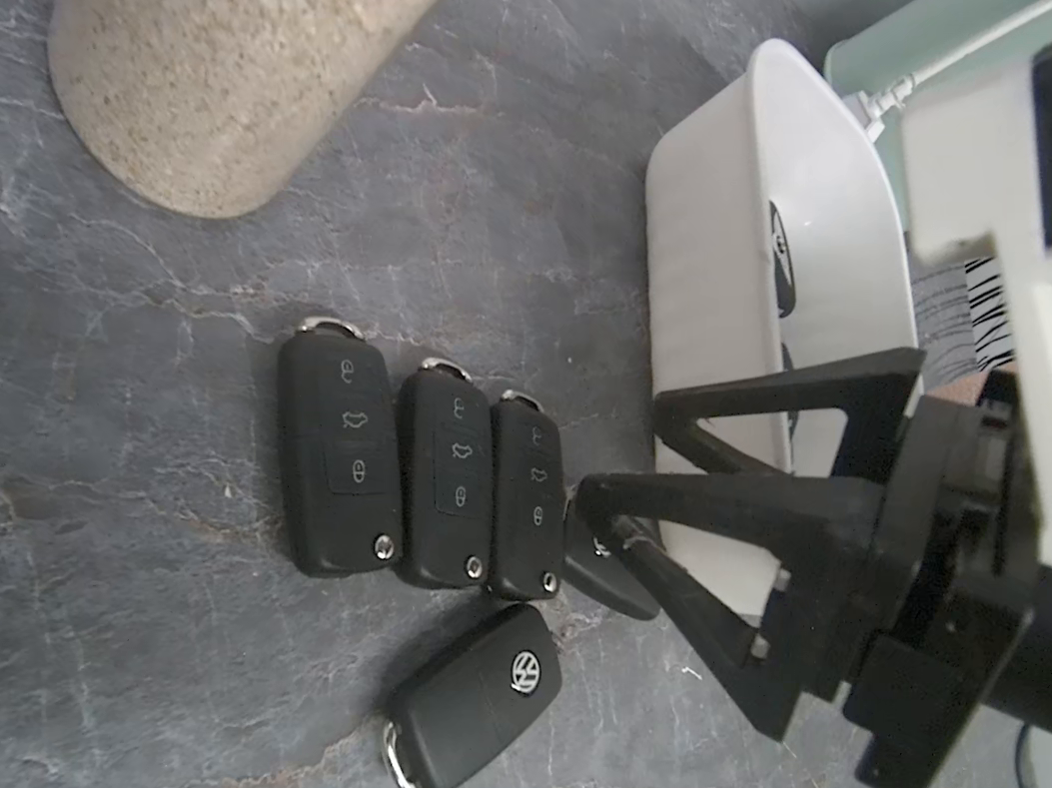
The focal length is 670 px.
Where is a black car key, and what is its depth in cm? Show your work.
Pixel: (334, 382)
Edge pixels: (325, 317), (350, 574)
Apparent size = √((350 − 325)² + (574 − 317)²) = 258 px
True size ≈ 6.9 cm
Depth = focal length × true size / apparent size = 670 × 6.9 / 258 = 17.9 cm
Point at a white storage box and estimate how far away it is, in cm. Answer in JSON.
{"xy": [766, 220], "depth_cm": 26.6}
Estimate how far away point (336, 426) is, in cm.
18.3
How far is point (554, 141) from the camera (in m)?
0.291
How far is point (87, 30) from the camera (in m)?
0.142
